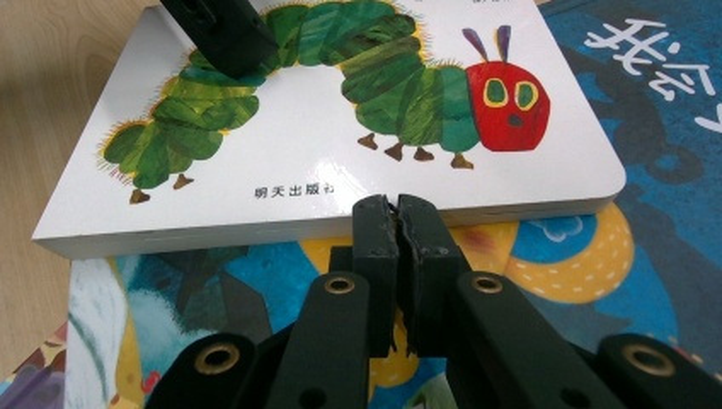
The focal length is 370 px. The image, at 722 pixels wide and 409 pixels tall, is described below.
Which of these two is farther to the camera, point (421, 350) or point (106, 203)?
point (106, 203)

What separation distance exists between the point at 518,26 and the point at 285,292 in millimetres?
133

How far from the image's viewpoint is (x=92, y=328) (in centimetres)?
11.2

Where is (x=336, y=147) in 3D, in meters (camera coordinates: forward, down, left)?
(0.109, -0.017, 0.007)

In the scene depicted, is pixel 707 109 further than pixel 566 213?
Yes

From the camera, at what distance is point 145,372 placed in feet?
0.34

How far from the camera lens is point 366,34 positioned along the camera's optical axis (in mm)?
150

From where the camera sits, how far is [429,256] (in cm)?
6.9

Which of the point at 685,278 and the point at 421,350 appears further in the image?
the point at 685,278

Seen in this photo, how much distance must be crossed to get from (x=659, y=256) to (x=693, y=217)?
0.72 inches

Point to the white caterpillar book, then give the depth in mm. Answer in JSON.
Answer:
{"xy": [341, 145], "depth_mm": 110}

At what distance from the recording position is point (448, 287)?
0.230ft

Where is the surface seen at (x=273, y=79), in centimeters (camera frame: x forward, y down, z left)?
(13.6, -4.6, 3.2)

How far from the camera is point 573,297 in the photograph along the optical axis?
0.10m

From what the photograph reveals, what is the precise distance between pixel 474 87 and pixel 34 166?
0.22 m

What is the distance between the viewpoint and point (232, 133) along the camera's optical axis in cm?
11.7

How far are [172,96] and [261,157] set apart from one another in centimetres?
5.4

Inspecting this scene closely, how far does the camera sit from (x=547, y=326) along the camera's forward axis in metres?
0.06
